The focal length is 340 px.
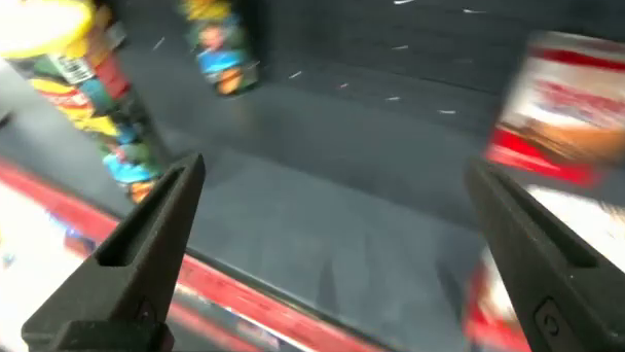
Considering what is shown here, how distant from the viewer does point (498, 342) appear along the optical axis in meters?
0.257

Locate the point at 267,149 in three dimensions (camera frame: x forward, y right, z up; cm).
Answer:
(42.3, -5.6, 3.3)

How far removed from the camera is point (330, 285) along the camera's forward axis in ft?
1.024

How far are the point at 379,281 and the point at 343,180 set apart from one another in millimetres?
122

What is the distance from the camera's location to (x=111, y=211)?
377mm

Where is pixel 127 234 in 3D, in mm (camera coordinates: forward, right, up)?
(85, -47, -15)

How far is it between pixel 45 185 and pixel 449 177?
0.474 metres

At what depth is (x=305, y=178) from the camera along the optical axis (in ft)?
1.283

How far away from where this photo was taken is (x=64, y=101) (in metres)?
0.260

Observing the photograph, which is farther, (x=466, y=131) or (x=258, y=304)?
(x=466, y=131)

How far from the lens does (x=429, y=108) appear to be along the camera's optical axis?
0.441m

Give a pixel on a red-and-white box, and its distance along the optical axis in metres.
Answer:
(571, 104), 0.316 metres

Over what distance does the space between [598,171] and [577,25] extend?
0.508ft

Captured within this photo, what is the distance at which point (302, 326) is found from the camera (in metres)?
0.304

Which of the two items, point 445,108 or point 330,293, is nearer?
point 330,293

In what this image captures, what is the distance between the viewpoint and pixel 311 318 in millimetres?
300

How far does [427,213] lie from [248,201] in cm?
19.4

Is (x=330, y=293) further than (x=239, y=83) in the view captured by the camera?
No
